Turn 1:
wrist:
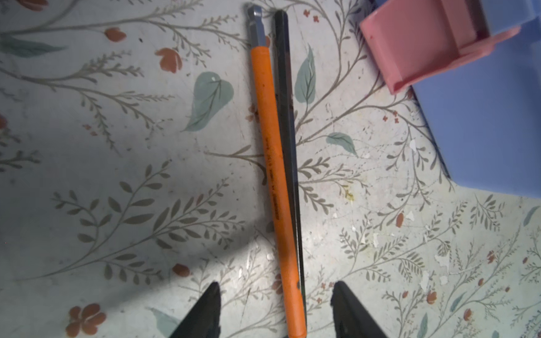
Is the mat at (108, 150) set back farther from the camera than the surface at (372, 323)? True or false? True.
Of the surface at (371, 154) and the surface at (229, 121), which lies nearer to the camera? surface at (229, 121)
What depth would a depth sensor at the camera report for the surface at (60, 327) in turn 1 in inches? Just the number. 4.0
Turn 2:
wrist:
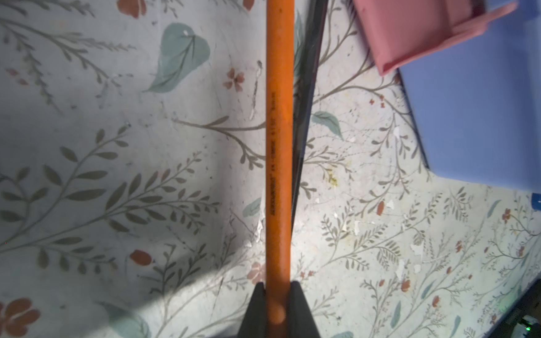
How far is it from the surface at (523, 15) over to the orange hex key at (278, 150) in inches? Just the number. 4.5
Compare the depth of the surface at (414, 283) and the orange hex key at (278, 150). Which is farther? surface at (414, 283)
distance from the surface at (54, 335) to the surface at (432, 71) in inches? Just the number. 9.0
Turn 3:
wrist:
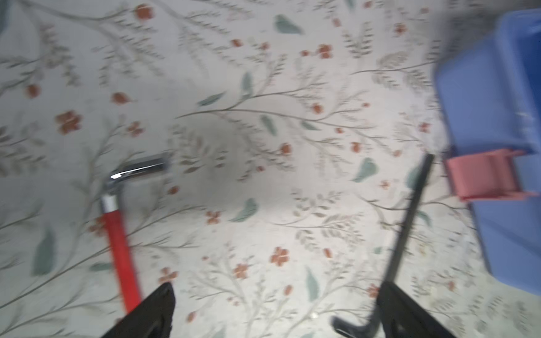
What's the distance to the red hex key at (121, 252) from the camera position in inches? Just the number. 6.2
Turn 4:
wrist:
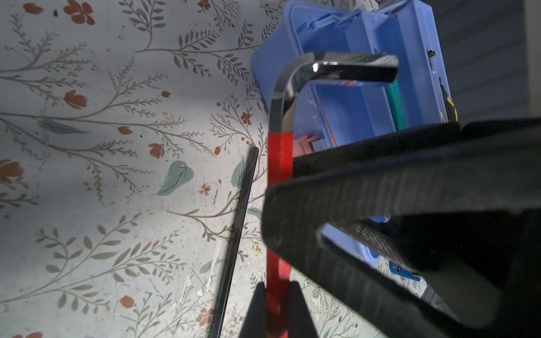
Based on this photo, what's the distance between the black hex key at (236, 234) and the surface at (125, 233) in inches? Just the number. 3.6
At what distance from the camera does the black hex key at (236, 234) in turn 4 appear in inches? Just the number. 8.1
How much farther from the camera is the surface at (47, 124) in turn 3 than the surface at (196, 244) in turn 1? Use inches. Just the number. 1.8
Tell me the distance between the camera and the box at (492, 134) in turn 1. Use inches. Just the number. 4.7
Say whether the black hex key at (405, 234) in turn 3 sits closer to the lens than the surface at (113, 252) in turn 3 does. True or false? False.
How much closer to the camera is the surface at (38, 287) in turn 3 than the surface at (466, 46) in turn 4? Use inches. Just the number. 12.7
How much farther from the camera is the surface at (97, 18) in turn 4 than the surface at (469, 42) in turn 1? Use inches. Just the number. 2.4
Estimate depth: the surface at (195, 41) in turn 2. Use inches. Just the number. 3.9
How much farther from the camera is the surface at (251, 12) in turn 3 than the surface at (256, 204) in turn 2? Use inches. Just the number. 3.6
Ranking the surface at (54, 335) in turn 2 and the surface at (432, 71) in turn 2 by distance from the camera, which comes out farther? surface at (432, 71) in turn 2
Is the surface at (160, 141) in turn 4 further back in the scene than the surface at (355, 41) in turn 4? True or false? False.
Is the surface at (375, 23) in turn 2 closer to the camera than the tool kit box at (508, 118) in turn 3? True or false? True.
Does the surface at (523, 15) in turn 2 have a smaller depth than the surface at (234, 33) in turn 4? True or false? True.
